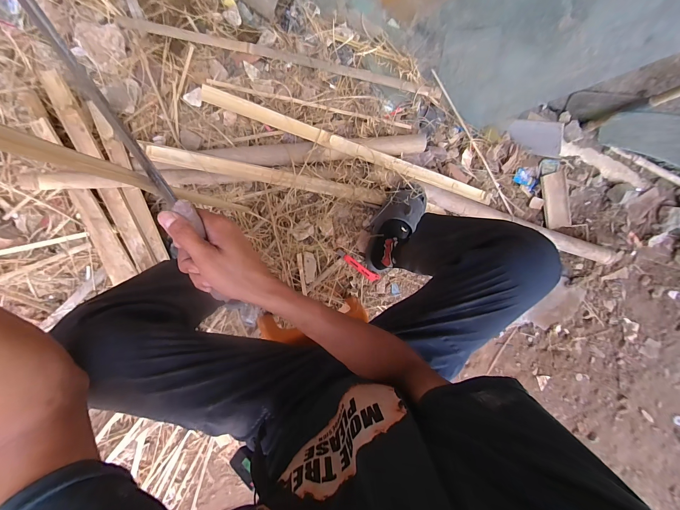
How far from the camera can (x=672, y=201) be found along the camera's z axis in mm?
1020

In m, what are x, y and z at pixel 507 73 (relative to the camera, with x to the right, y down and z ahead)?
(0.475, -0.515, 0.812)

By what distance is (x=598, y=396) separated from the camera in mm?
1084

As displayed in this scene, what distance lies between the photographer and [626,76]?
78.1 cm

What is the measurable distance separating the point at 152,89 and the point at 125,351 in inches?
29.85

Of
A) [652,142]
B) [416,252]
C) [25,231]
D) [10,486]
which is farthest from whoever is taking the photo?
[652,142]

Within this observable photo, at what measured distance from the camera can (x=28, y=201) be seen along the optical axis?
0.73 metres

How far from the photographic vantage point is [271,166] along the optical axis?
2.607 ft

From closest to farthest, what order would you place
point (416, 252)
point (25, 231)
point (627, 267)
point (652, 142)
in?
point (416, 252), point (25, 231), point (652, 142), point (627, 267)

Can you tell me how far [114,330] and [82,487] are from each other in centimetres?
16.0

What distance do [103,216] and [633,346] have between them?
1.83m

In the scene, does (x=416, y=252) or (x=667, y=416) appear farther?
(x=667, y=416)

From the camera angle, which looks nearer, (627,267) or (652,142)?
(652,142)

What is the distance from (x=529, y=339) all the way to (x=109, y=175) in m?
1.23

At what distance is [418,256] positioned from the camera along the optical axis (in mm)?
653

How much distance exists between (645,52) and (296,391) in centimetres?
107.4

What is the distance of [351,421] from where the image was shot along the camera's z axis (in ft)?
1.11

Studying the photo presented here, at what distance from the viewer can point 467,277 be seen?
479 mm

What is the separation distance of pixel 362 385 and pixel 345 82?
0.84 meters

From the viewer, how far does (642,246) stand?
1064 millimetres

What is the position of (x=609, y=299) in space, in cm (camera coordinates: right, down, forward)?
(100.3, 16.5, 106.3)

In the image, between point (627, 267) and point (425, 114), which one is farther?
point (627, 267)

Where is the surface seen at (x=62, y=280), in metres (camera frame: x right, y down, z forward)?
(-0.747, 0.069, 0.768)
